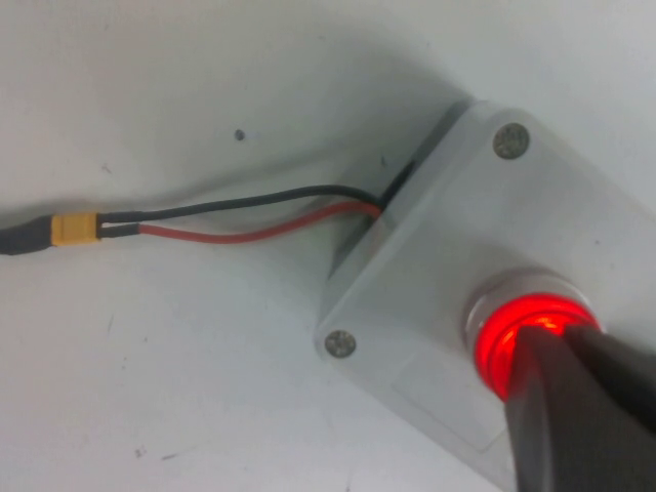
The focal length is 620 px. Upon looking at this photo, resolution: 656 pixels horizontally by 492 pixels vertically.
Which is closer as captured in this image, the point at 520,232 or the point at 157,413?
the point at 520,232

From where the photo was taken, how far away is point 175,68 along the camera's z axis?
0.200 meters

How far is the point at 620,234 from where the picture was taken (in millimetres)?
130

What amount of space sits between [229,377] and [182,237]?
54 mm

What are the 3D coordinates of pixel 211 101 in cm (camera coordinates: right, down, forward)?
(-3.5, -4.9, 20.1)

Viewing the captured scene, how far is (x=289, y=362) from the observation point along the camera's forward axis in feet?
0.728

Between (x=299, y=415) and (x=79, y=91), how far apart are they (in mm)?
135

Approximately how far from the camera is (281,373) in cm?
22.3

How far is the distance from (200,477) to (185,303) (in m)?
0.070

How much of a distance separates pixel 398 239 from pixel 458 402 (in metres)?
0.041

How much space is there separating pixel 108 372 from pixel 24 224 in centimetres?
6.1

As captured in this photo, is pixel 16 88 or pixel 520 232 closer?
pixel 520 232

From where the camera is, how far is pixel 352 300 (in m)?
0.142

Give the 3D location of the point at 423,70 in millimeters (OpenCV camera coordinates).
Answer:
(32, -57, 193)

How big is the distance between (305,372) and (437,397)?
85mm

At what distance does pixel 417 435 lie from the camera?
225mm

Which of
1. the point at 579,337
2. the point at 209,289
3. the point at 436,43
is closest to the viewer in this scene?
the point at 579,337

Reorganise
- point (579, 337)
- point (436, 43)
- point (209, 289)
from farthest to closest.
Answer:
point (209, 289), point (436, 43), point (579, 337)

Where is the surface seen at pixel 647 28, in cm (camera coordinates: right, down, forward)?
(9.7, -6.7, 18.4)

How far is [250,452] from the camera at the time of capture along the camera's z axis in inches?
9.16

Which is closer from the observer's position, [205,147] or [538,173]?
[538,173]

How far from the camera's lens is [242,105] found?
0.658 ft

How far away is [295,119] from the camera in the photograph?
0.200 meters
